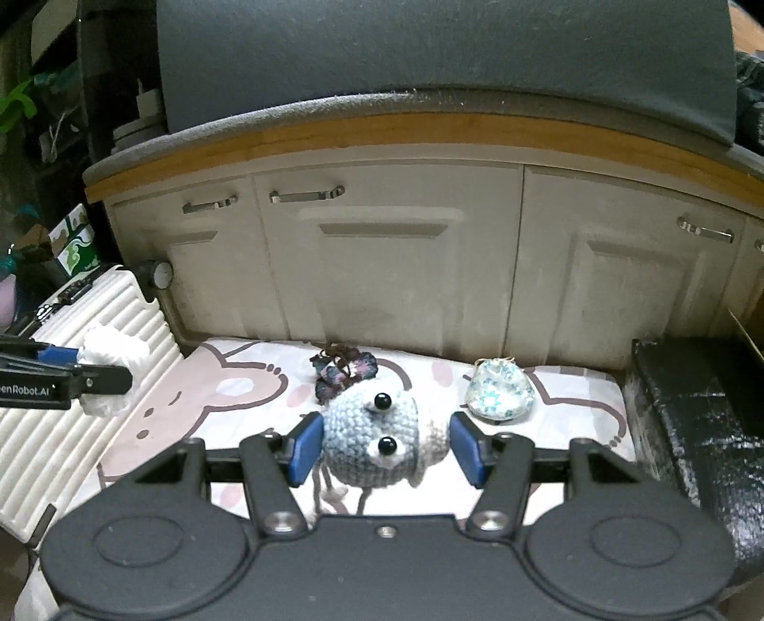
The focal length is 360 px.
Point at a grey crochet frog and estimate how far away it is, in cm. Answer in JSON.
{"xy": [380, 438], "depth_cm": 12.1}
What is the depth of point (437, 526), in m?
0.055
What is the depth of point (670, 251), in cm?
34.3
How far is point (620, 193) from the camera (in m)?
0.325
